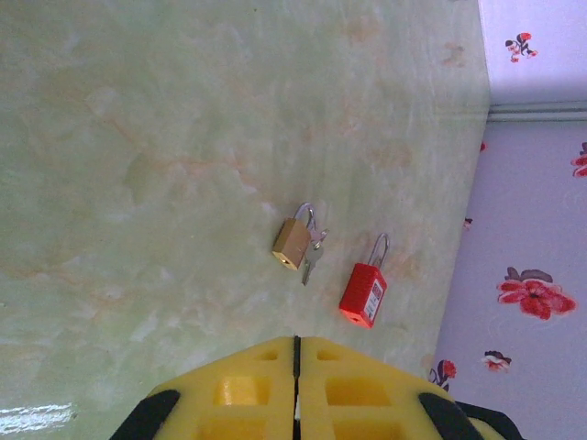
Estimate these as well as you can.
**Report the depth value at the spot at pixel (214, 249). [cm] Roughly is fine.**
18

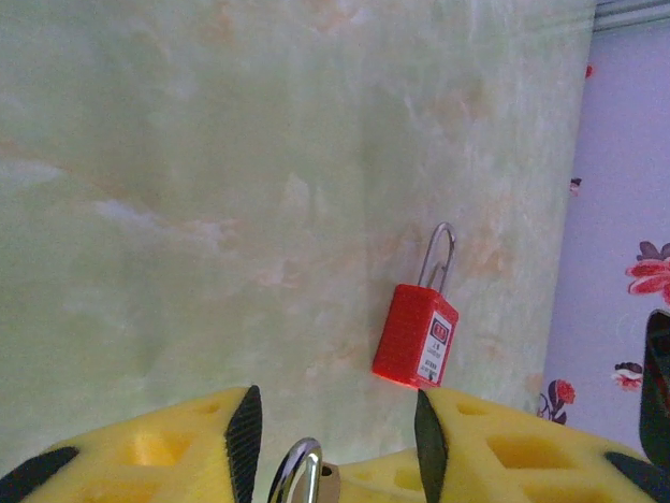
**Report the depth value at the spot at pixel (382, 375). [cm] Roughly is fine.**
19

